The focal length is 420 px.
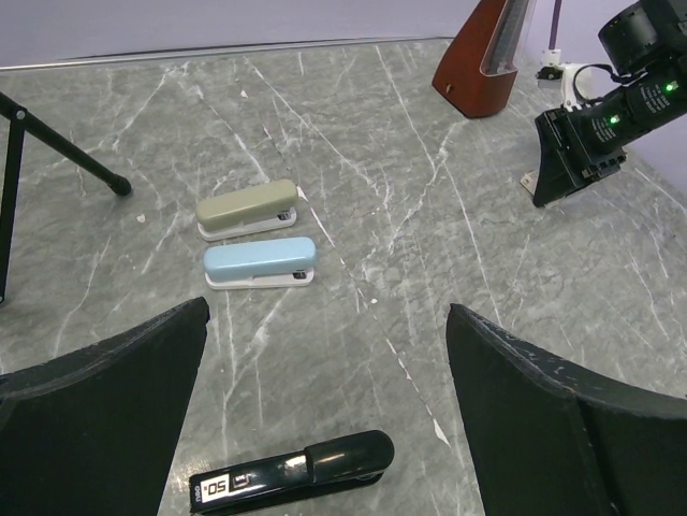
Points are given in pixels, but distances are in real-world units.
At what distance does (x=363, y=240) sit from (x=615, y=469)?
427 millimetres

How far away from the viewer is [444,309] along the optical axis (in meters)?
0.451

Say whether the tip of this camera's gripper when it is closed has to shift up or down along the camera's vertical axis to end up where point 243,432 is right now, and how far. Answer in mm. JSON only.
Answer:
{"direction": "down", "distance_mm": 123}

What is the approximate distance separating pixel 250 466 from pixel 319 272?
20.5cm

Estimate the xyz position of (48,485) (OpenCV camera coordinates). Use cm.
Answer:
(-5.0, 3.8, 7.1)

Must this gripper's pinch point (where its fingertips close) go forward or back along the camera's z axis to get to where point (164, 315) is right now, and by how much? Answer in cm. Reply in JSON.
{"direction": "back", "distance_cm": 2.4}

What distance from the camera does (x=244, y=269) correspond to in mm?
389

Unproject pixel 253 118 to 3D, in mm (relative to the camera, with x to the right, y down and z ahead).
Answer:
(-119, -191, 564)

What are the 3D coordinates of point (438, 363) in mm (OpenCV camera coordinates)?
(95, 101, 413)

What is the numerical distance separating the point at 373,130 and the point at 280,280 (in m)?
0.292

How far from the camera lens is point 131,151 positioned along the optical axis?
0.487 metres

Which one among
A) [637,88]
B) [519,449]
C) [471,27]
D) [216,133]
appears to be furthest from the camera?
[471,27]

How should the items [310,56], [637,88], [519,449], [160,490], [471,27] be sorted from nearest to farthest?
[519,449]
[160,490]
[637,88]
[471,27]
[310,56]

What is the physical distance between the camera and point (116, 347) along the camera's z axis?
0.098 metres

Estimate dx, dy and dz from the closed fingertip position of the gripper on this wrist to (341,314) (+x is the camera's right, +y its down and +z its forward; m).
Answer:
(0.006, 0.036, 0.273)

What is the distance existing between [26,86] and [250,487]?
54.3 centimetres

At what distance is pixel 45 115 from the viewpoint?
1.613ft

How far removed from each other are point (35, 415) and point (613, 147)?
0.577m

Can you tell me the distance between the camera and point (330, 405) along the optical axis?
36.9 centimetres

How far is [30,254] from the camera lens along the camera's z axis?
0.391 metres

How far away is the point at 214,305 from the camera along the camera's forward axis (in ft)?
1.310

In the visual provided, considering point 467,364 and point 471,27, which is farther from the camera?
point 471,27

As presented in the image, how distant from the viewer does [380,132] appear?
23.64 inches

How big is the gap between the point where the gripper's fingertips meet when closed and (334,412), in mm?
245

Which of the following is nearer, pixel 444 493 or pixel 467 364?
pixel 467 364

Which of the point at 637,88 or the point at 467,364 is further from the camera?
the point at 637,88

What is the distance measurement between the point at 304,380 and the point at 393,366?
0.087 m
